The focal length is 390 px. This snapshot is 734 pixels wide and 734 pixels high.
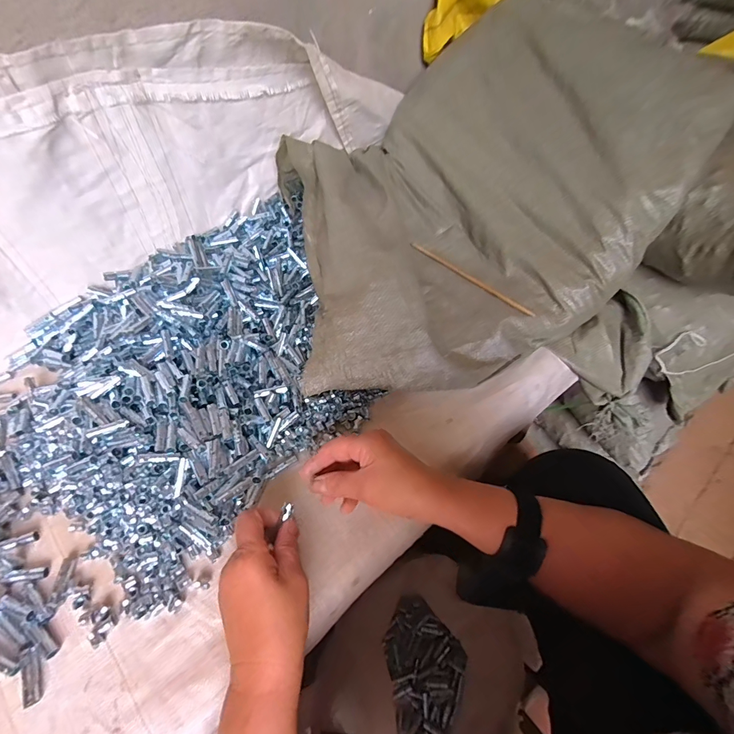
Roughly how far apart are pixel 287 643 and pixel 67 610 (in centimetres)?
23.6

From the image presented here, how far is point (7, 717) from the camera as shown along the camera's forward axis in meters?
0.324

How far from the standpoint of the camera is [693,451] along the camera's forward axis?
1173 mm

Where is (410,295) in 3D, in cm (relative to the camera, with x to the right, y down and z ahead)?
(5.4, -9.0, 48.9)

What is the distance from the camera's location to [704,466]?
3.851ft

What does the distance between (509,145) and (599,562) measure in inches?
22.28

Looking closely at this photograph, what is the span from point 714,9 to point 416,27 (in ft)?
6.089

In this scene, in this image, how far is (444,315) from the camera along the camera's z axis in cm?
55.8

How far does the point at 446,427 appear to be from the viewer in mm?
499

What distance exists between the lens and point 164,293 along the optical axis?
1.769 ft

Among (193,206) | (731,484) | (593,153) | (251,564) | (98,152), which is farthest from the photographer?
(731,484)

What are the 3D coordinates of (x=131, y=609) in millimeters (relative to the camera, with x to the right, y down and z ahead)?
(-224, 231, 368)

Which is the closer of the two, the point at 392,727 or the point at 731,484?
the point at 392,727

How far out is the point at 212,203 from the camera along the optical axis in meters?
0.606

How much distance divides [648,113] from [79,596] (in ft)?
2.765

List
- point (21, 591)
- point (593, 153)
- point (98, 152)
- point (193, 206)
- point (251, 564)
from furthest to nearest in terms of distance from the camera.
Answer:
point (193, 206), point (593, 153), point (98, 152), point (21, 591), point (251, 564)

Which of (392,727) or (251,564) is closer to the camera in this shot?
(251,564)

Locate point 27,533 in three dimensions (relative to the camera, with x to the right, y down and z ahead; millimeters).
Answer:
(-358, 176, 408)

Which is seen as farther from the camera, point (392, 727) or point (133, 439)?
point (392, 727)

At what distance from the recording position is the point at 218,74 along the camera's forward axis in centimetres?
49.7

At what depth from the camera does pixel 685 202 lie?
506mm

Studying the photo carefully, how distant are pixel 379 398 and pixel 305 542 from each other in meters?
0.199

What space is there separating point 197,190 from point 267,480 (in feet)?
1.439
